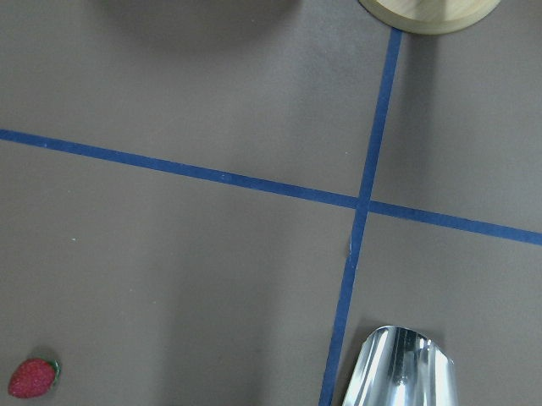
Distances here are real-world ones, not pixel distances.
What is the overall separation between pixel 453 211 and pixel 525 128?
0.316 ft

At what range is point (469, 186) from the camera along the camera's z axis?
1.104 ft

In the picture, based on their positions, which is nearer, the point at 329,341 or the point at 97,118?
the point at 329,341

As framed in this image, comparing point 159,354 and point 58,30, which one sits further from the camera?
point 58,30

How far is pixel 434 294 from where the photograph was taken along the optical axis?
331 millimetres

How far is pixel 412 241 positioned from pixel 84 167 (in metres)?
0.298

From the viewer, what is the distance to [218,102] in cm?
35.2

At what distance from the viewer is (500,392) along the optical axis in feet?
1.061

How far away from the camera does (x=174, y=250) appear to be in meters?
0.344

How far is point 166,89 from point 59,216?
0.149 metres

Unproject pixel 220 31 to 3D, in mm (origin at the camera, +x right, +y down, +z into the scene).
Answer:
(-46, -155, 356)

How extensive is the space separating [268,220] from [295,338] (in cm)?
10.4

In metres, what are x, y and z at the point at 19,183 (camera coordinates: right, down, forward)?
(-0.228, -0.016, 0.354)

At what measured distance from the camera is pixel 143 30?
1.180 ft

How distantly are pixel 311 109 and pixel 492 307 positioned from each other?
0.752 feet

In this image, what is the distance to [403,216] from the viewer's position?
0.337 metres

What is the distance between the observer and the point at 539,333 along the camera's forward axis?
1.067ft

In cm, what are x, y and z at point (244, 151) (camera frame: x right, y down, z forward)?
(-2.4, -4.4, 34.7)

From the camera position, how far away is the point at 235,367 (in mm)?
334

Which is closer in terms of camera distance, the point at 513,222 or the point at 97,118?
the point at 513,222

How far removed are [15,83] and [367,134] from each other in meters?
0.327
